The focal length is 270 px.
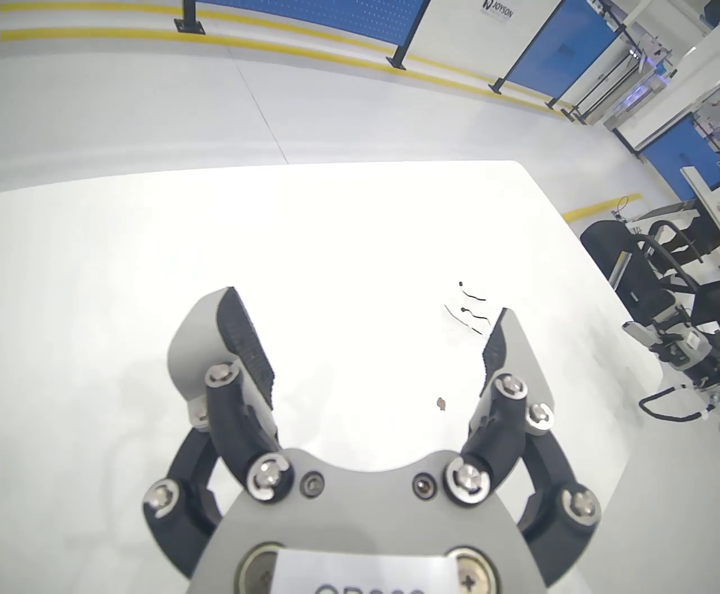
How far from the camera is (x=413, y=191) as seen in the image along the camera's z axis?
435 mm

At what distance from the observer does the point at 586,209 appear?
2285 mm

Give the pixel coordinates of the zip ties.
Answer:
(469, 306)

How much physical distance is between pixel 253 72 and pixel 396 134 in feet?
2.978

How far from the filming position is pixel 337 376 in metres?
0.264

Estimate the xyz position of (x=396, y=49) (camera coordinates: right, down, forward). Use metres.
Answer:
(0.240, -2.021, 2.098)

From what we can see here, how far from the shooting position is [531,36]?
2350 millimetres

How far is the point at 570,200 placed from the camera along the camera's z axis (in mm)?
2252

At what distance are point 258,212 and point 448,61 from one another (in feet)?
9.924

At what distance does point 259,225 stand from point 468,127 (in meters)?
2.498

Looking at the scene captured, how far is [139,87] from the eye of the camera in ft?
3.575

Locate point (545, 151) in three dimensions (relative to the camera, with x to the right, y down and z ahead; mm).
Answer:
(1778, -1445, 2573)

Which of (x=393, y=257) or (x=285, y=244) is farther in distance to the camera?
(x=393, y=257)

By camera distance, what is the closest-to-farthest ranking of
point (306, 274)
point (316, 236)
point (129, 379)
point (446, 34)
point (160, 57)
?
point (129, 379)
point (306, 274)
point (316, 236)
point (160, 57)
point (446, 34)

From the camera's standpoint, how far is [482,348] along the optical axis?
352 mm

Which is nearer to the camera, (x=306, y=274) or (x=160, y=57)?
(x=306, y=274)

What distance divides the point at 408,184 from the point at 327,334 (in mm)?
293

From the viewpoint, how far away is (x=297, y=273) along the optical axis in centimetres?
29.3
